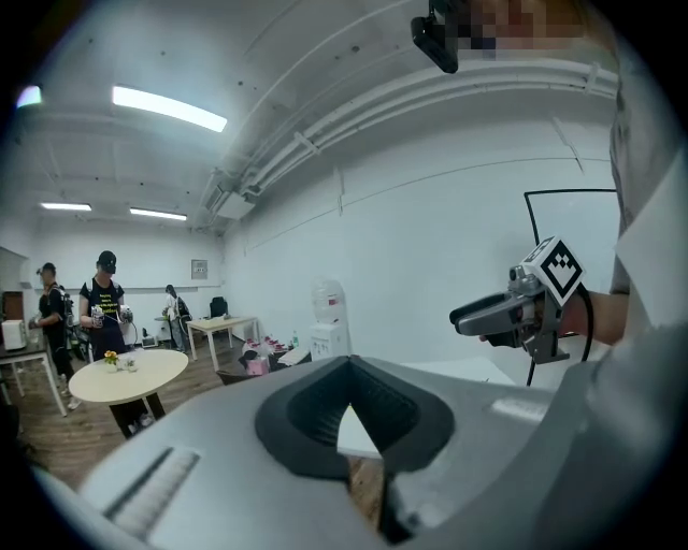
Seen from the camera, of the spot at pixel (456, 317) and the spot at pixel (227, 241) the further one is the spot at pixel (227, 241).
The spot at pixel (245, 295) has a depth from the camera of 3.14 m.
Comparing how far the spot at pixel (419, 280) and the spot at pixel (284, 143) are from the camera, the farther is the spot at pixel (284, 143).
